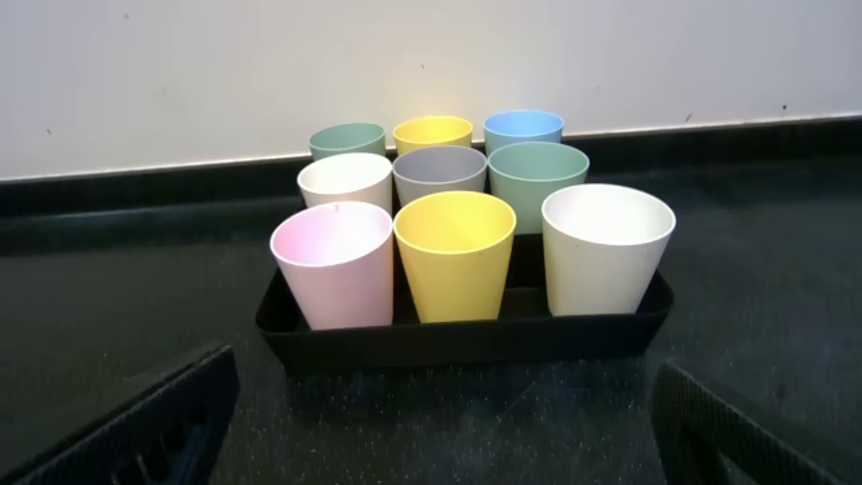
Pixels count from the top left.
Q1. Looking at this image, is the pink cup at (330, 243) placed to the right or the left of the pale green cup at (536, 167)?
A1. Left.

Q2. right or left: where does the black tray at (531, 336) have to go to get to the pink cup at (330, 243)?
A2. Left.

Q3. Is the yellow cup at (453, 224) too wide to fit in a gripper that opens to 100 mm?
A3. No.

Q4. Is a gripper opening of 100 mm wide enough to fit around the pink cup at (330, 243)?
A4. Yes.

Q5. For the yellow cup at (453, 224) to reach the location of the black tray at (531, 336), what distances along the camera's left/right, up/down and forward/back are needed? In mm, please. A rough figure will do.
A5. Right by 47 mm, down by 73 mm and back by 45 mm.

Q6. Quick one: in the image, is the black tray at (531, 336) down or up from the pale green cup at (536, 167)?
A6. Down.

